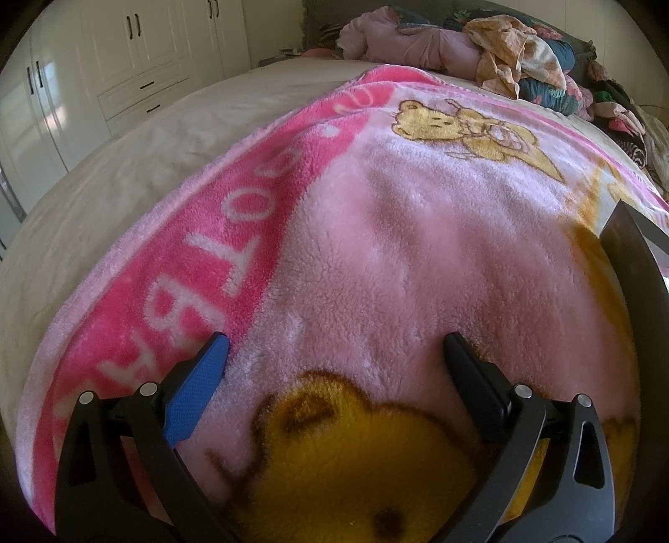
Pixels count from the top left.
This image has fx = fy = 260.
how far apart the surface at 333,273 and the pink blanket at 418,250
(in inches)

1.7 inches

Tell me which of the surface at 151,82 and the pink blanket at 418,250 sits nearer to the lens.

the pink blanket at 418,250

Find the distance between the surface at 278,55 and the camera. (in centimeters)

174.8 centimeters

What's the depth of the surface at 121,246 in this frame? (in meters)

0.150 meters

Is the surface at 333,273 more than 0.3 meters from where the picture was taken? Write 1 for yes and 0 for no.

0

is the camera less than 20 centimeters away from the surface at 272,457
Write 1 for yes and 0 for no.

1

